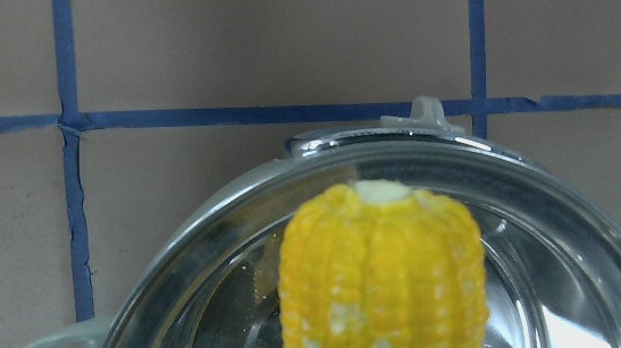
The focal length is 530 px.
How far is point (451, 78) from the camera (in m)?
0.33
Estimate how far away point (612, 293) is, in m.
0.22
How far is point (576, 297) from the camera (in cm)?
23.2
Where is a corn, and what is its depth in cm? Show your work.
Location: (384, 313)
Edge pixels: (282, 337), (482, 334)
Apparent size = √((482 − 282)² + (337 − 334)²) = 200 px
Actual size ≈ 5.4 cm
Depth = focal length × actual size ÷ apparent size = 530 × 5.4 ÷ 200 = 14.3 cm
